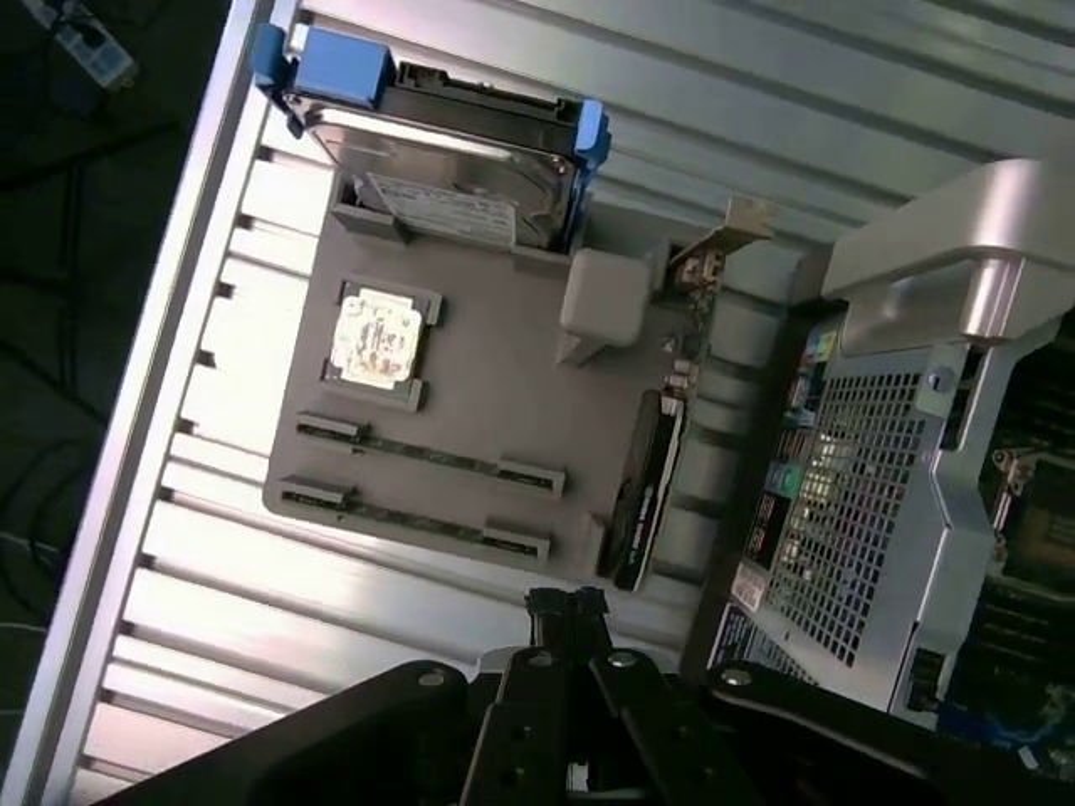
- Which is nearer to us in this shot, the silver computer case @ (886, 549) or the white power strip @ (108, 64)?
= silver computer case
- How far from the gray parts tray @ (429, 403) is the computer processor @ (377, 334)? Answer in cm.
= 4.6
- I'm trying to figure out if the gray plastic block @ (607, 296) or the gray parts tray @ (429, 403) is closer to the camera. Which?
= gray plastic block
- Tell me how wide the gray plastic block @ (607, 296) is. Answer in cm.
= 2.8
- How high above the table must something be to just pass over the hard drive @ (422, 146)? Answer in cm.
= 16.6
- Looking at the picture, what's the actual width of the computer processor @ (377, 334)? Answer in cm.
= 4.4
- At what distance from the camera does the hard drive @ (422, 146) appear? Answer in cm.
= 22.4
